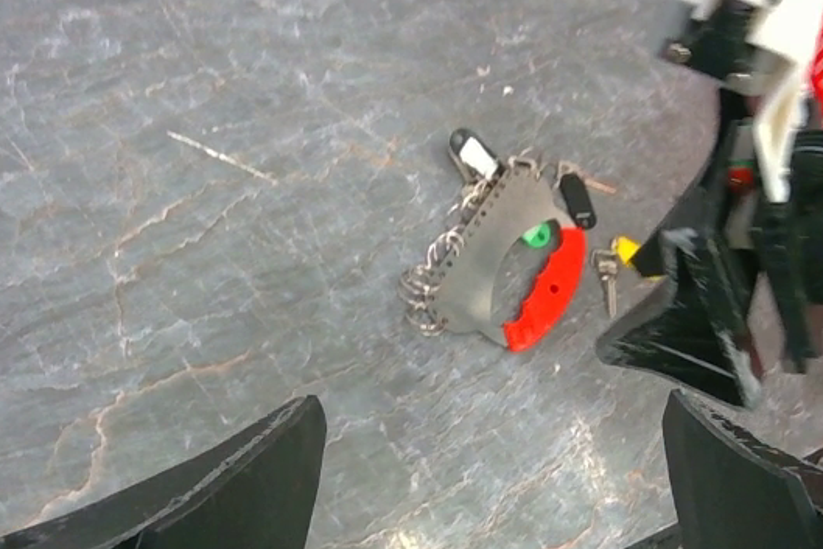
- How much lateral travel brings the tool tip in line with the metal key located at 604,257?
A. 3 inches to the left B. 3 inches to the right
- B
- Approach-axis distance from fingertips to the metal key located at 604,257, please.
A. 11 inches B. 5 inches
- A
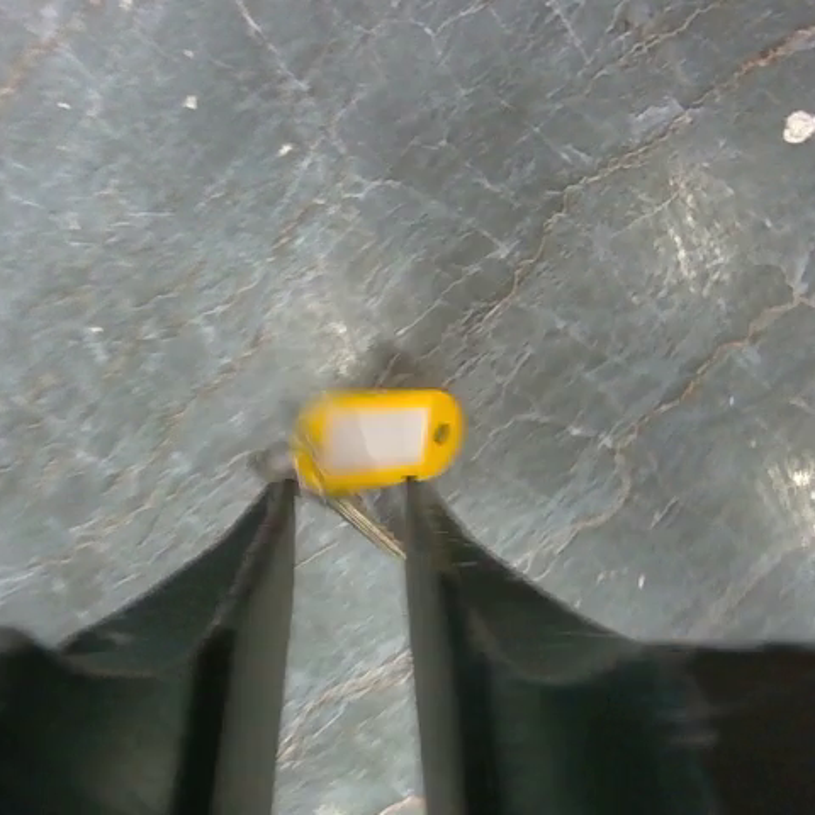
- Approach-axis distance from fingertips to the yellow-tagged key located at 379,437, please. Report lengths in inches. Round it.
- 1 inch.
